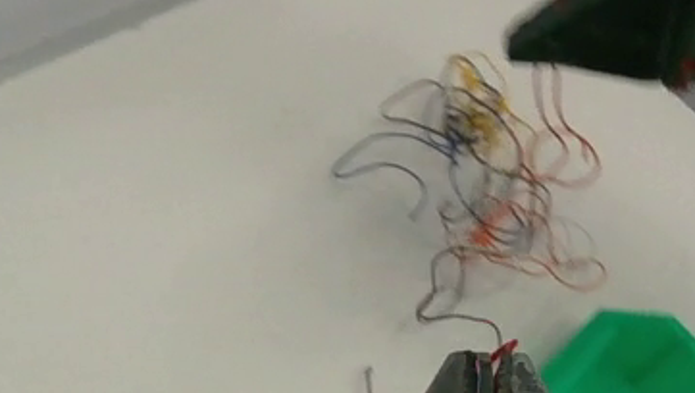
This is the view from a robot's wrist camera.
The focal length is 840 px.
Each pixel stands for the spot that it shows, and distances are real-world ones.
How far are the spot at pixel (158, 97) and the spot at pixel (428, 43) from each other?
My estimate is 9.8 in.

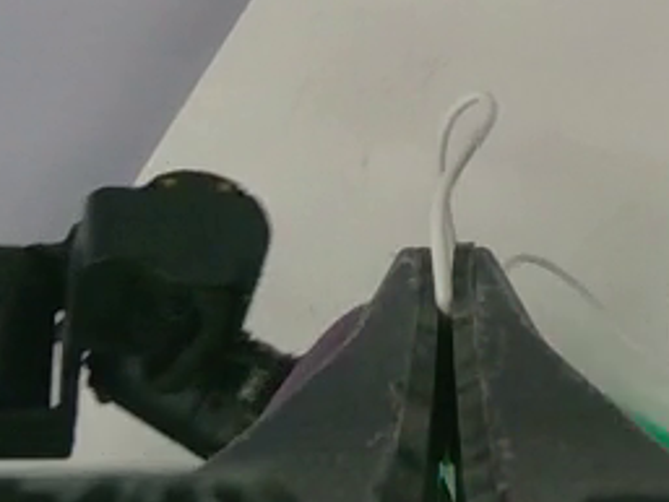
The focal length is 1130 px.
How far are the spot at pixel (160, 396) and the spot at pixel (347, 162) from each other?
My estimate is 16.3 in.

